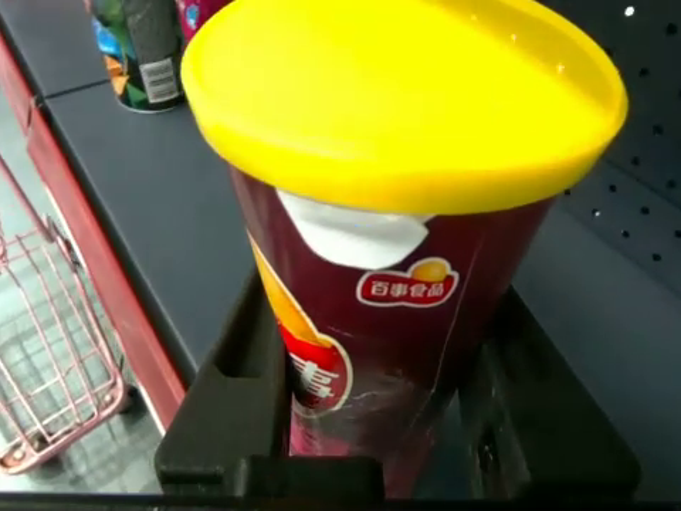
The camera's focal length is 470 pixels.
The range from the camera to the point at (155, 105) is 38.6 cm.
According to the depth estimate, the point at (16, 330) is 120.2 cm from the camera.
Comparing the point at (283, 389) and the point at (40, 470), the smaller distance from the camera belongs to the point at (283, 389).
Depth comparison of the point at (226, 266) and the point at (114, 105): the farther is the point at (114, 105).
